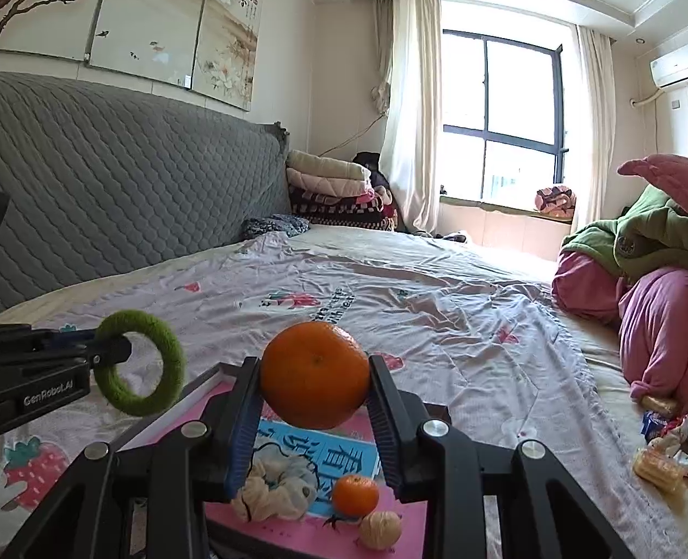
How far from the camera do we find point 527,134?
2979mm

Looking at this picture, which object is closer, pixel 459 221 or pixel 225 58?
pixel 225 58

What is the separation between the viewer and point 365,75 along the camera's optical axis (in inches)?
101.66

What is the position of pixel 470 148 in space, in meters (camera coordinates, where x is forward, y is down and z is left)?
(3.192, -1.379, -1.364)

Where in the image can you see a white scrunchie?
[273,489]

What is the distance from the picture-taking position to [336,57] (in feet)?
8.50

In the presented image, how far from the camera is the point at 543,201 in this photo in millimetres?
2510

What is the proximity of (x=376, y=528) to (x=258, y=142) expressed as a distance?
1773mm

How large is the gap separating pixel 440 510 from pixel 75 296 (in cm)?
81.5

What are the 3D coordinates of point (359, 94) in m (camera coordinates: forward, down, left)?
(2.637, -1.635, -0.162)

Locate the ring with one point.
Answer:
[167,372]

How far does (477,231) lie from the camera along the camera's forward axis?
2.77m

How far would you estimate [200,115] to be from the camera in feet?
3.91

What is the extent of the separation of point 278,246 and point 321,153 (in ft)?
6.45

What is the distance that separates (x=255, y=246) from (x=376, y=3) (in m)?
2.87

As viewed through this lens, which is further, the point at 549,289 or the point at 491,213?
the point at 491,213

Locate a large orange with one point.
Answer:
(314, 367)

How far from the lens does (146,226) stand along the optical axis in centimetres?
90.1

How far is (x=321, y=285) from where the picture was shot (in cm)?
82.4

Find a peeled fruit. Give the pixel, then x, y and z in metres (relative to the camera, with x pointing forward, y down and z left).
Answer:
(380, 530), at (0.196, 0.185, -0.032)

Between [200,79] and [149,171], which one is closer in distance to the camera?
[149,171]
